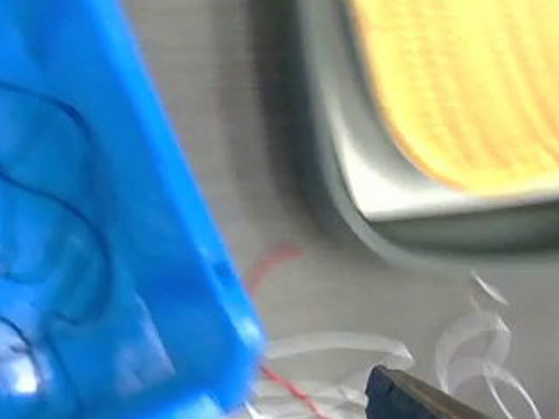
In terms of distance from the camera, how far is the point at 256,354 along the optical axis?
27.5cm

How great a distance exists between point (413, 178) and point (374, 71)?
0.239 feet

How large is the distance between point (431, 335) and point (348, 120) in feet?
0.477

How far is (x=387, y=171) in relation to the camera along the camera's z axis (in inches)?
15.60

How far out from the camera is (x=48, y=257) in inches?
13.48

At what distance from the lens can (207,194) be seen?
1.281ft

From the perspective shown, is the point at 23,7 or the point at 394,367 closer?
the point at 23,7

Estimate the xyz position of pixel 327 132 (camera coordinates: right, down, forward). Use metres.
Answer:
(0.022, -0.037, 0.357)

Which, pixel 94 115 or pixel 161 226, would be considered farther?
pixel 94 115

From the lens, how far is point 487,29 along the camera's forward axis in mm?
414

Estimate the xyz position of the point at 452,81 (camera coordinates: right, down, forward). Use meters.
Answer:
(0.090, -0.067, 0.394)

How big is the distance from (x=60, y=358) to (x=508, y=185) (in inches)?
9.66

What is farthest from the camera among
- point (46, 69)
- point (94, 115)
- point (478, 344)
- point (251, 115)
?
point (478, 344)

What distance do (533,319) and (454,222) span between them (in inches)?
3.78

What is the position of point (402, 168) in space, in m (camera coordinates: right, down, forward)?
(0.067, -0.022, 0.402)

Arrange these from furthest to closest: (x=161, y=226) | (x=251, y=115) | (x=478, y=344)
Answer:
(x=478, y=344) → (x=251, y=115) → (x=161, y=226)

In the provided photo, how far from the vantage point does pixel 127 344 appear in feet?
1.156

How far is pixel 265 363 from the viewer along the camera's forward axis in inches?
15.25

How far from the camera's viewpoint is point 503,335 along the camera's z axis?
461 mm

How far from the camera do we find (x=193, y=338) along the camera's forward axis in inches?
12.30

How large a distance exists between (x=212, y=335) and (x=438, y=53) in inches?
8.04

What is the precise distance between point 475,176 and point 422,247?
0.051 m

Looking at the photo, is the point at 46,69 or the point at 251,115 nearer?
the point at 46,69
